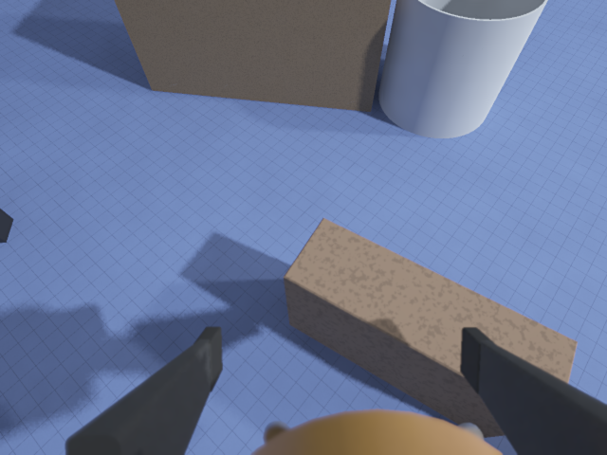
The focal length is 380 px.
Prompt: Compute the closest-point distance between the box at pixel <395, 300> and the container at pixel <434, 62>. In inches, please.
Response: 6.8 inches

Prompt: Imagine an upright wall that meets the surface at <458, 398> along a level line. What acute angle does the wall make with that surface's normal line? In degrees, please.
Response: 90 deg

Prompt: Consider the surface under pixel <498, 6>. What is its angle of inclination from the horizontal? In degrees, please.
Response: 90 deg

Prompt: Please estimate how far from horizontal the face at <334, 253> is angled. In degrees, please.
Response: 0 deg

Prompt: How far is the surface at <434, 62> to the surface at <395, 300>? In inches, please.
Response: 8.0 inches

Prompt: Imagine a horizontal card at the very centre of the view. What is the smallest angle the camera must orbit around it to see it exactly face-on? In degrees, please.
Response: 31 deg

